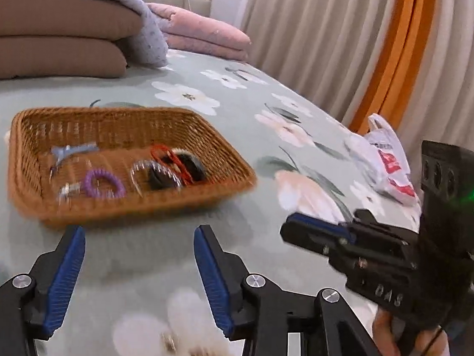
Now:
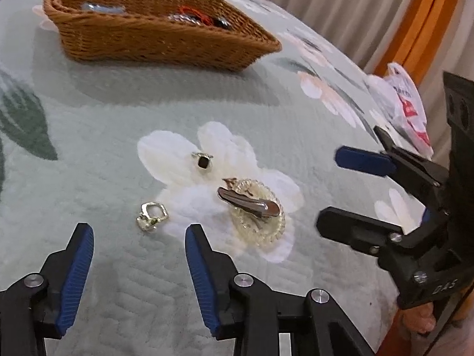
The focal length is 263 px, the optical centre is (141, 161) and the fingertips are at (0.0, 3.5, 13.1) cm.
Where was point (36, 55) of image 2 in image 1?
[12, 221]
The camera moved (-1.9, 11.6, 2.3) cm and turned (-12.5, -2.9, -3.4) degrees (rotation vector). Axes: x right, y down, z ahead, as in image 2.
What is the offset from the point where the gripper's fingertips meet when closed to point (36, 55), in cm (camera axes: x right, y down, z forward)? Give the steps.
Match in image 1: (12, 221)
Lens distortion: too large to triangulate
Depth by eye: about 25.4 cm
Right of the camera: about -11.5 cm
Down from the camera: about -11.6 cm
Offset = (right, down, depth) - fingertips = (-11.5, -11.6, 25.4) - (0.0, 3.5, 13.1) = (-11.5, -15.1, 12.3) cm
Is that point where the fingertips would close? no
